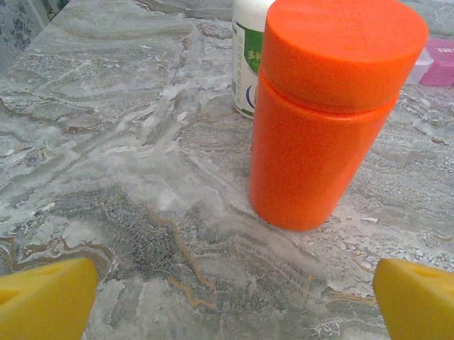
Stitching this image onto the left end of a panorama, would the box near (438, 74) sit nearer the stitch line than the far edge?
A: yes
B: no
A
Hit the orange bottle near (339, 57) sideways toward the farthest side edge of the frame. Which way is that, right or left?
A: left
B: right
A
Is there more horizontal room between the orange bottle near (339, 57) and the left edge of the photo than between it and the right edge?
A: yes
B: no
A
